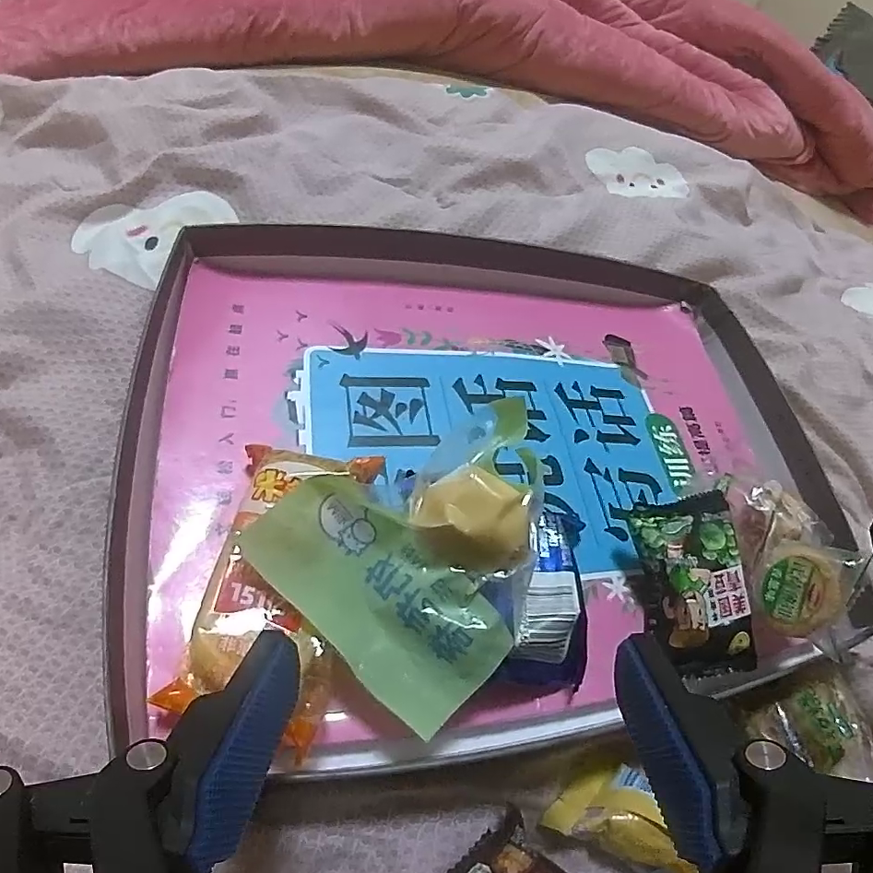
Of the black-green packet near column 696, row 599 and the green packet near column 415, row 628, which is a longer way from the camera?
=> The black-green packet
how wide the green packet near column 415, row 628 is? In mm, please. A rough figure will do.
=> 37 millimetres
Let me know the depth of the pink quilt near column 619, row 33. In mm, please. A rough figure will do.
=> 545 millimetres
How long is the green packet near column 415, row 628 please? In mm, please. A rough figure will do.
=> 78 millimetres
How much is the distance from the black-green packet near column 696, row 599 to the pink quilt near column 619, row 33? In mm, please. A rough figure will do.
=> 743 millimetres
Guess how far the yellow packet near column 609, row 807 is from the lens. In mm, please. A rough figure will do.
=> 156 millimetres
